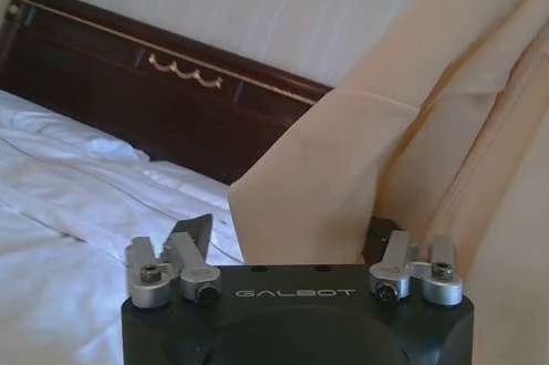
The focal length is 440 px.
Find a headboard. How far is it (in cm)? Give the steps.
Pixel: (204, 107)
Edge pixels: (134, 145), (172, 34)
Span in pixels = √((172 − 134)² + (145 − 34)²) = 117 px
Actual span ≈ 51.4 cm
Distance from the camera = focal length × actual span ÷ span in pixels = 440 × 51.4 ÷ 117 = 193.3 cm
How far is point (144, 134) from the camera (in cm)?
189.3
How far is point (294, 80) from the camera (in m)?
1.806
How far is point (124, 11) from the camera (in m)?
2.030
